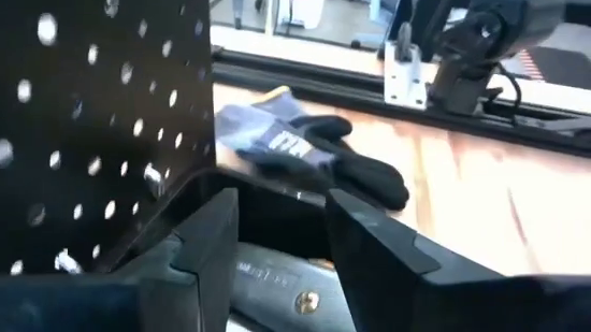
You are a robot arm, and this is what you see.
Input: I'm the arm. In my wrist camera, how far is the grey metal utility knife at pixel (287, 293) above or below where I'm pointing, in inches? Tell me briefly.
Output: 2 inches down in the tool frame.
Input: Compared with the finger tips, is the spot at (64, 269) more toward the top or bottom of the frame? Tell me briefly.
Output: The spot at (64, 269) is closer to the bottom edge than the finger tips.
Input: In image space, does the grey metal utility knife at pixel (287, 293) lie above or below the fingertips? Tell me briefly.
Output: In the shot, the grey metal utility knife at pixel (287, 293) is below the fingertips.
